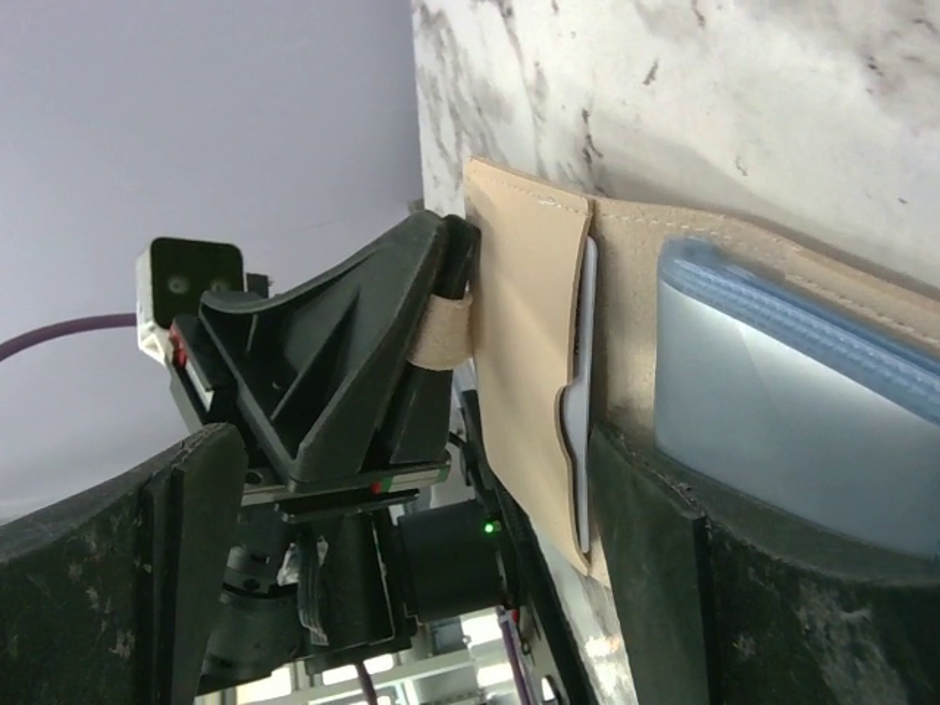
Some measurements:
> Is the gripper pointing at the tan card holder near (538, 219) tightly enough, meaning within 2 cm?
no
> In gripper-forward terms, how far away is the tan card holder from the tips? Reply in plain English.
3.8 cm along the approach axis.
